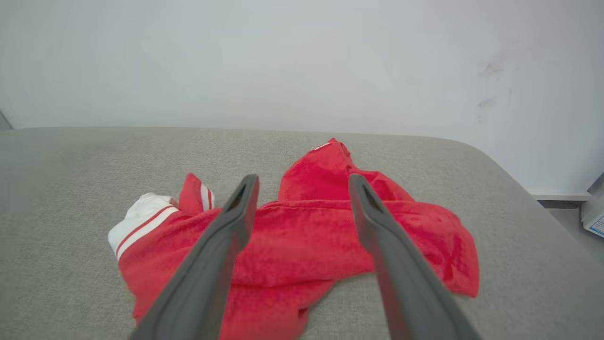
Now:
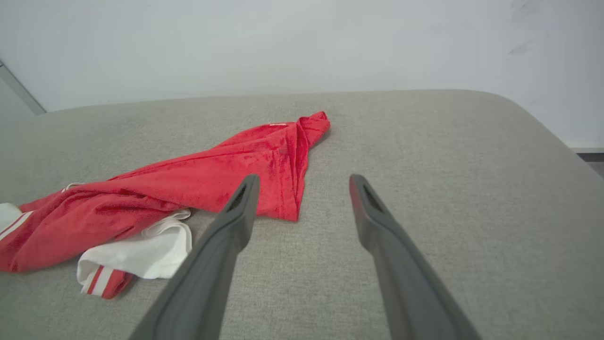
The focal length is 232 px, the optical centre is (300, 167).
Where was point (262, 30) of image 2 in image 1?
[248, 68]
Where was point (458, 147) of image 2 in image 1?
[431, 196]
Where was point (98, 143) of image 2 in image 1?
[59, 169]
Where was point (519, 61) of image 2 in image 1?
[486, 114]
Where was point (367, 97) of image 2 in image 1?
[345, 140]
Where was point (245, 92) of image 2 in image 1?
[227, 125]
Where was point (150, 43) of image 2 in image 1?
[134, 70]
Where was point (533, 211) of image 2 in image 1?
[505, 266]
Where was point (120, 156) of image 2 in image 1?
[80, 185]
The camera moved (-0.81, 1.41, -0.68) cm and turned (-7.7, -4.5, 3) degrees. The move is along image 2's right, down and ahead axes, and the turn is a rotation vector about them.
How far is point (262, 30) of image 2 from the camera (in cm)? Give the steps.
Same point in image 1: (248, 68)
Lens distortion: small
Without the rotation = (248, 68) rotated by (7.7, 4.5, -3) degrees = (258, 33)
Parallax in x = 258 − 262 = -4 px, too small to triangulate
Depth ≈ 53.2 cm
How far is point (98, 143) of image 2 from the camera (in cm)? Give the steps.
Same point in image 1: (59, 169)
Lens distortion: too large to triangulate
Depth ≈ 36.7 cm
